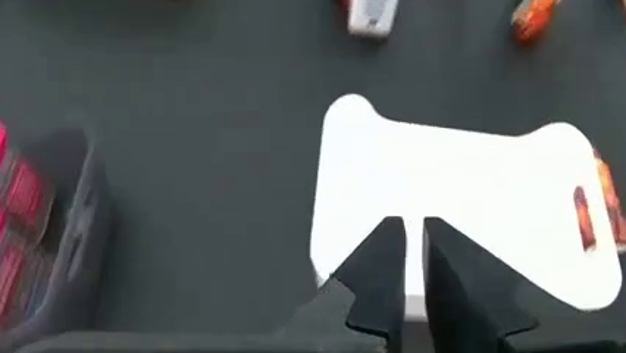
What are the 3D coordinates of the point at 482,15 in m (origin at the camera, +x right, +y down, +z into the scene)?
(0.192, -0.182, 0.514)

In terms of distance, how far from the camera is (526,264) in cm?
33.0

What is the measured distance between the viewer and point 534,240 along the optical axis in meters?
0.34

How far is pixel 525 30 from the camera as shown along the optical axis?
0.48m

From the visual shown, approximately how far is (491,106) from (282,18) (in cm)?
23.0

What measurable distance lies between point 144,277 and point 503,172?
27.5 centimetres

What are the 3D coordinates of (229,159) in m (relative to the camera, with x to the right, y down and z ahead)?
(-0.067, -0.014, 0.404)

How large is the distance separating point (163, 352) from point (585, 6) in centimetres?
64.6

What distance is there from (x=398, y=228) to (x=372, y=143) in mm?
253

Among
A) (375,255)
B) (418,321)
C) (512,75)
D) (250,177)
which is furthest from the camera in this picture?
(512,75)

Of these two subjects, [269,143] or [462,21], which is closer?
[269,143]

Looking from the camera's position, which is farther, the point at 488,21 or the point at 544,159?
the point at 488,21

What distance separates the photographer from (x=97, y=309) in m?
0.34

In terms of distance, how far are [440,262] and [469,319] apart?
0.053 ft

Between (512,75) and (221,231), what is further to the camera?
(512,75)

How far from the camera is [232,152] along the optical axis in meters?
0.41

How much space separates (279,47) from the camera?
0.47 metres

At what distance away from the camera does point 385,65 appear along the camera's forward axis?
0.47 m

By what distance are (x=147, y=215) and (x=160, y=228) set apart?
0.02 metres

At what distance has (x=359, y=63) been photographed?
0.47 meters

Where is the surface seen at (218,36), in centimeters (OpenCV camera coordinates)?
(-9.1, -13.7, 47.3)

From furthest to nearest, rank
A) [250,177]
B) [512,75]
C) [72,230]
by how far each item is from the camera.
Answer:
[512,75], [250,177], [72,230]

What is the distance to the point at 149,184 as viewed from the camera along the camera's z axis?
0.39 metres
